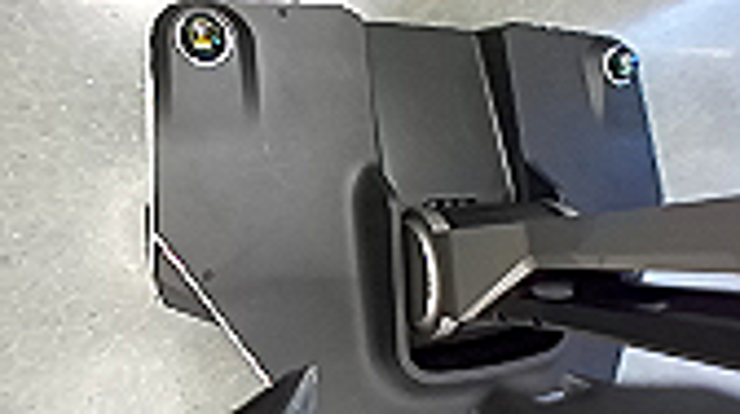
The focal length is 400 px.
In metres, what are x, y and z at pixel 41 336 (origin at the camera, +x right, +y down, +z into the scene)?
(-0.508, 0.201, 0.618)

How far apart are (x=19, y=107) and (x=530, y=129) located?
75.3cm

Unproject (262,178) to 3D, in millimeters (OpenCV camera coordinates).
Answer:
(-107, -29, 398)

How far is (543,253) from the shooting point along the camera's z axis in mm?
280

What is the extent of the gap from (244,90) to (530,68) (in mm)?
369

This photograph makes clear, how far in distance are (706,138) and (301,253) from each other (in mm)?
1211

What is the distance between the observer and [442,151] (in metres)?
0.51

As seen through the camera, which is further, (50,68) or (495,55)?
(50,68)

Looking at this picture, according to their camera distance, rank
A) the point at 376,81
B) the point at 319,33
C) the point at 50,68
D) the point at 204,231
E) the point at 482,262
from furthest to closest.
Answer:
the point at 50,68 → the point at 376,81 → the point at 319,33 → the point at 204,231 → the point at 482,262

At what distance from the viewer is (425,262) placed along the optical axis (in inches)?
14.14

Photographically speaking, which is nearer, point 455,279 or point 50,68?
point 455,279

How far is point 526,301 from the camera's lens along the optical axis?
0.30 metres

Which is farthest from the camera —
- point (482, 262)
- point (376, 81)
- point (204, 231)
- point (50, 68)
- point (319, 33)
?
point (50, 68)

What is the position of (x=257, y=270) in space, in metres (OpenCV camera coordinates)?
(-0.107, 0.061, 0.382)

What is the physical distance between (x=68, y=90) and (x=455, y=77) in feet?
1.97

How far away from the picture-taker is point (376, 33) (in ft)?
1.70

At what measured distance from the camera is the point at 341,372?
1.255 feet

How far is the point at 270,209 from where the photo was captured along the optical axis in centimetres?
39.5

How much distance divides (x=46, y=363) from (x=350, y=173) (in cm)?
59.0

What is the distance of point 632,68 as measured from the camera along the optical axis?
55.8 cm

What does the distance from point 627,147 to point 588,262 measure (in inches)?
15.78

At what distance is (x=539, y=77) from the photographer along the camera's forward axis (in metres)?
0.53

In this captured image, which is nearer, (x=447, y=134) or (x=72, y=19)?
(x=447, y=134)
